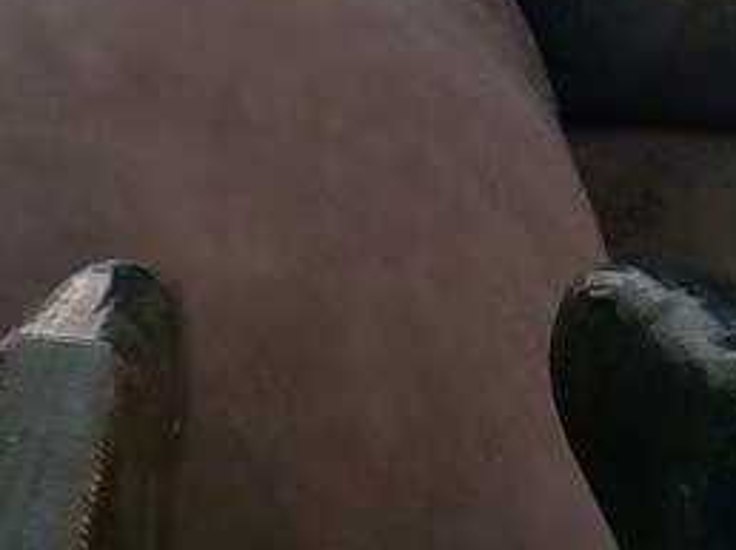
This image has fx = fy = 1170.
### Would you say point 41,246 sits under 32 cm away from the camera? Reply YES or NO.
YES.

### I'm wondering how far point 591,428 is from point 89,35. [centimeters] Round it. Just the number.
22

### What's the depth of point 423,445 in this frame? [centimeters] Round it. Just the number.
22

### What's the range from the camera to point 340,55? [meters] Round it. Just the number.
0.34

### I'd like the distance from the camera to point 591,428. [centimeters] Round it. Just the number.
10

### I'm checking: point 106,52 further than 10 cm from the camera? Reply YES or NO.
YES.

